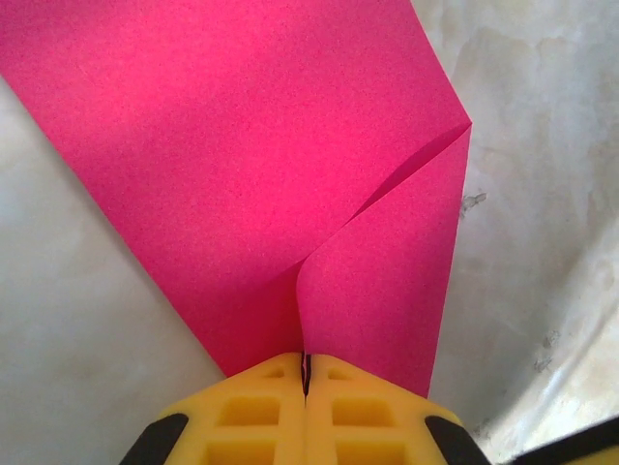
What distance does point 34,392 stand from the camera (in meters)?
0.07

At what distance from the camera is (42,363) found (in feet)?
0.23

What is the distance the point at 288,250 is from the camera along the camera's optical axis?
3.62 inches

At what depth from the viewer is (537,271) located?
140 millimetres

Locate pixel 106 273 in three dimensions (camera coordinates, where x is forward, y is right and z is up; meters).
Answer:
(0.075, -0.039, -0.007)

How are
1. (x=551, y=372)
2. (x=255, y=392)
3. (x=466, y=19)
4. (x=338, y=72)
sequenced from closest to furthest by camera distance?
(x=255, y=392) → (x=338, y=72) → (x=466, y=19) → (x=551, y=372)

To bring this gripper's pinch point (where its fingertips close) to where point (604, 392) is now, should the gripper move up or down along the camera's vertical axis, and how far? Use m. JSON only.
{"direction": "down", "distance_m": 0.036}

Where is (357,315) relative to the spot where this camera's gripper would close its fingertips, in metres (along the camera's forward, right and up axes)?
(0.008, 0.014, 0.013)

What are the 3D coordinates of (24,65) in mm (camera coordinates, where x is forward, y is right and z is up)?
(66, -49, 30)

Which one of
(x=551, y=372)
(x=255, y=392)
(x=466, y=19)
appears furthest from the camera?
(x=551, y=372)

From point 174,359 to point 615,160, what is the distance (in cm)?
19.0

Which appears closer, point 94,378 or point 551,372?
point 94,378

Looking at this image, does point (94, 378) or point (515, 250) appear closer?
point (94, 378)

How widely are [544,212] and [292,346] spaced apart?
109 mm

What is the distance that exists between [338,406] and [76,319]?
0.05m

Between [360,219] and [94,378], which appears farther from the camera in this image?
[360,219]

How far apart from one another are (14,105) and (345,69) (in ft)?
0.23

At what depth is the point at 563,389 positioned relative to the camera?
0.15 m

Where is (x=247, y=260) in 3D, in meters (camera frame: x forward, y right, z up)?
(0.087, -0.013, -0.006)

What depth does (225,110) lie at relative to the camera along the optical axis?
83mm

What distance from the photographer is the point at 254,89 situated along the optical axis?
8.6 cm

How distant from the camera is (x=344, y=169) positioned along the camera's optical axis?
9.8 cm

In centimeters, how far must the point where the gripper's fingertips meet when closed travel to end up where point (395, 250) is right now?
4.1

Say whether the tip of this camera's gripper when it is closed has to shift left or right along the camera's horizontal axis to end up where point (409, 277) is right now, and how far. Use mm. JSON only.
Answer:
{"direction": "right", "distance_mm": 30}

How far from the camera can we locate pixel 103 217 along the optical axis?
7.4 centimetres

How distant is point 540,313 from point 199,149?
136 millimetres

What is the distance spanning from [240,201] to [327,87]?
3.6cm
